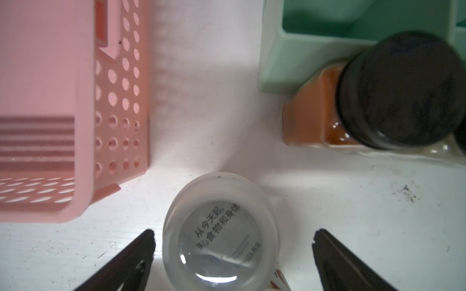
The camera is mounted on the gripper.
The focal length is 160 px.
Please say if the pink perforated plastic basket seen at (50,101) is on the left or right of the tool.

Left!

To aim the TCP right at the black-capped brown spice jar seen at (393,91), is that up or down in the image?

The answer is up.

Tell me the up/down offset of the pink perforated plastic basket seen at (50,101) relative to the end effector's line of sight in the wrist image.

Around 5.0 centimetres up, I think.

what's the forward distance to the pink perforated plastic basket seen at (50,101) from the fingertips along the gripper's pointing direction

The pink perforated plastic basket seen at (50,101): 10.4 centimetres.

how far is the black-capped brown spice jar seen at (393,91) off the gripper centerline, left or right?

Roughly 6.2 centimetres to the right.

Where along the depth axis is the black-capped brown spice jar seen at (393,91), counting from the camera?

The camera is 6.4 centimetres from the black-capped brown spice jar seen at (393,91).

